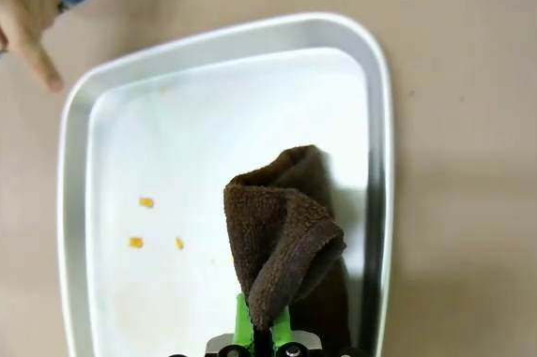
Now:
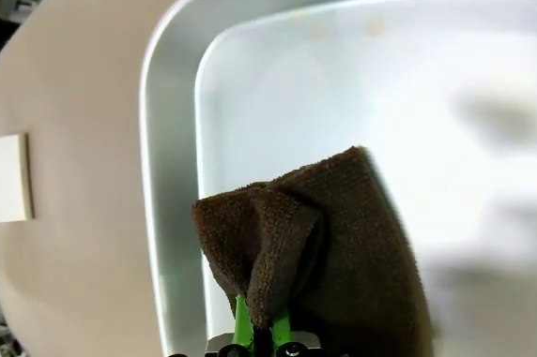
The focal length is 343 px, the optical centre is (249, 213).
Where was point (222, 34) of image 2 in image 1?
[105, 93]
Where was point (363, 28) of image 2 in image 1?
[161, 90]
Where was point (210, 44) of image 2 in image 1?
[100, 98]
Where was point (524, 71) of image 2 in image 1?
[223, 100]
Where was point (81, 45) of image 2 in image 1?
[34, 90]
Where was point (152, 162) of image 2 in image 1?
[67, 157]
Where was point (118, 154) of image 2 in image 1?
[51, 159]
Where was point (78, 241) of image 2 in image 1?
[20, 220]
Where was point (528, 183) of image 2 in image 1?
[224, 152]
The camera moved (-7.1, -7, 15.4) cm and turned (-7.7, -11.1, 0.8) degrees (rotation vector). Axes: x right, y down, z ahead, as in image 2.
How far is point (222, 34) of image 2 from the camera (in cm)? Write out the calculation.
Same point in image 1: (105, 93)
Lens distortion: too large to triangulate
Estimated depth ~ 15.4 cm
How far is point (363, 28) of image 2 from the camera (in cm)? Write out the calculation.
Same point in image 1: (161, 90)
Lens distortion: too large to triangulate
Estimated depth ~ 11.8 cm
